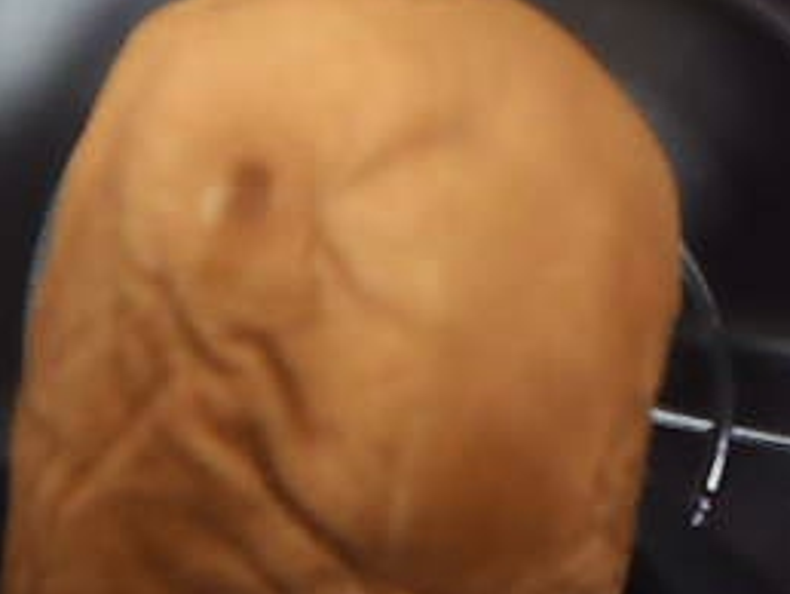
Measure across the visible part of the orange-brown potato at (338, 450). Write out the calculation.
Physical size ≈ 4.1 cm
Edge pixels: (22, 404), (634, 494)
Size in pixels = sqrt((634 - 22)^2 + (494 - 404)^2) = 619 px
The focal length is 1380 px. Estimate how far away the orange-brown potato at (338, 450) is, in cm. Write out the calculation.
Distance = focal length * physical size / size in pixels = 1380 * 4.1 / 619 = 9.1 cm
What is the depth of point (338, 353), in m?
0.09
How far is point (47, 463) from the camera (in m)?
0.09
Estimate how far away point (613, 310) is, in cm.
8.9
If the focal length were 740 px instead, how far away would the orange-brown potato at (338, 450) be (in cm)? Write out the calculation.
Distance = focal length * physical size / size in pixels = 740 * 4.1 / 619 = 4.9 cm
